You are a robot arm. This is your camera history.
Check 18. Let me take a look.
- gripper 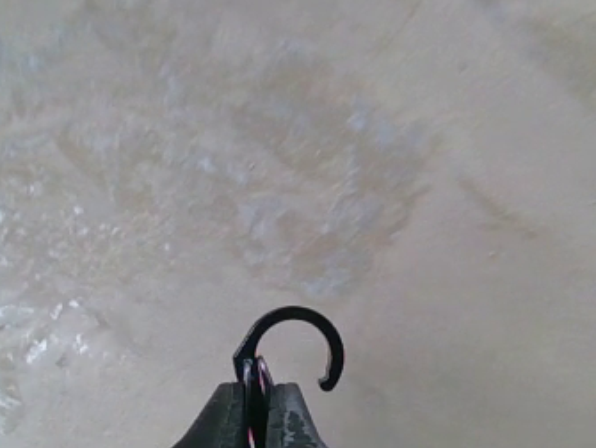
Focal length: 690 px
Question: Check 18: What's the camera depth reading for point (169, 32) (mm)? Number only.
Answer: 255

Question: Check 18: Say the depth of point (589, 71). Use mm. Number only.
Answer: 268

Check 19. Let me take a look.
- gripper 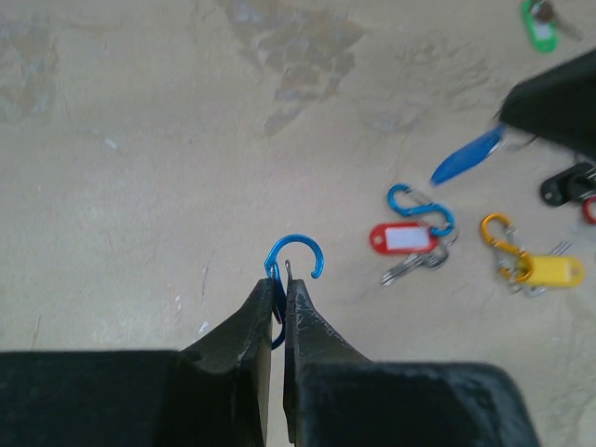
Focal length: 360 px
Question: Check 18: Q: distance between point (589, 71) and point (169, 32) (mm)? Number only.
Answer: 158

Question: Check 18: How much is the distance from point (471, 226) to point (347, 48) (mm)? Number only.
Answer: 79

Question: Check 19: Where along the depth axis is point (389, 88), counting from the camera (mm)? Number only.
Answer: 274

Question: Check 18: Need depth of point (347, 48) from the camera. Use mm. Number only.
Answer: 260

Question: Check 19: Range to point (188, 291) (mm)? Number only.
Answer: 238

